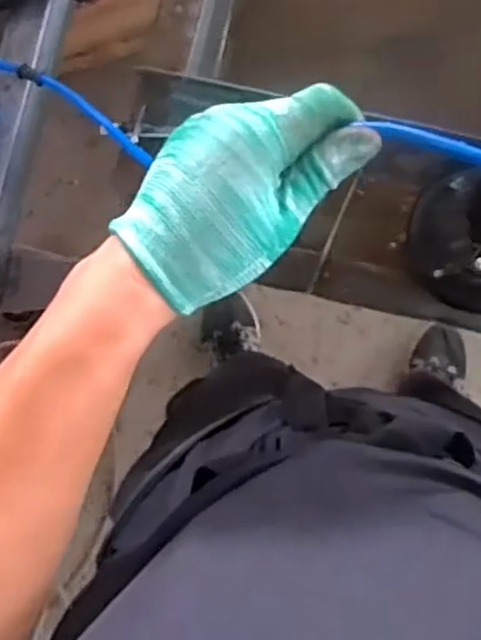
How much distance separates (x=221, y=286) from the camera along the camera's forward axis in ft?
1.144

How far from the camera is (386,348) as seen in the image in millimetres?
1368

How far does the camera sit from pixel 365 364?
1.366m

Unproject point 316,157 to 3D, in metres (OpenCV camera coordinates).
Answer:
(0.038, -0.081, 0.338)

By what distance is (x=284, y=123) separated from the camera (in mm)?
326

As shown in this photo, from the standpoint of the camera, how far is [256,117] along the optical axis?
326 millimetres

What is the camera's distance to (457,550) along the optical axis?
331mm

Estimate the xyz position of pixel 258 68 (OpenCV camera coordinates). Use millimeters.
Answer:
(20, -288, 770)

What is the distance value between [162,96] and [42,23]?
13.7 centimetres

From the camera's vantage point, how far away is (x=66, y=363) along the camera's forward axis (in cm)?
33.8

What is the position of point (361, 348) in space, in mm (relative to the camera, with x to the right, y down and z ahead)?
(230, 43, 1361)

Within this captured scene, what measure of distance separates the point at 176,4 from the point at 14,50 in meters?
0.150

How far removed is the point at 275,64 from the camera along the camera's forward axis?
77.5cm

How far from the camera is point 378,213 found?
69.6cm
